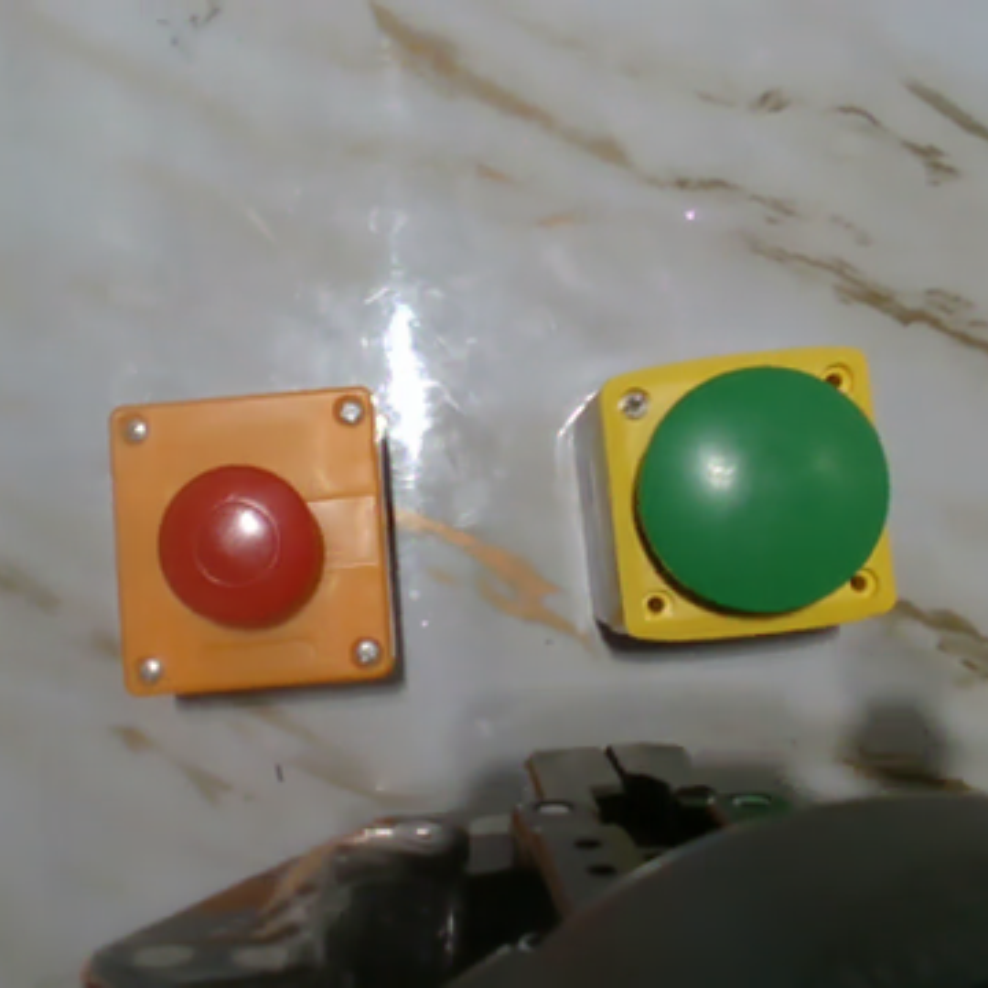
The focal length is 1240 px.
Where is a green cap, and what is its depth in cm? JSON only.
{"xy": [764, 470], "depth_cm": 30.5}
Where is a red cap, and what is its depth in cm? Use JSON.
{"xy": [240, 539], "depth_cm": 30.7}
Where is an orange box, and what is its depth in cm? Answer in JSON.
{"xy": [300, 437], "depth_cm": 33.2}
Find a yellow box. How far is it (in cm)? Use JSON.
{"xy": [646, 613], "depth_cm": 32.6}
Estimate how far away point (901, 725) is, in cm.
38.7
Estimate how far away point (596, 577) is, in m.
0.37
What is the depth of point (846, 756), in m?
0.39
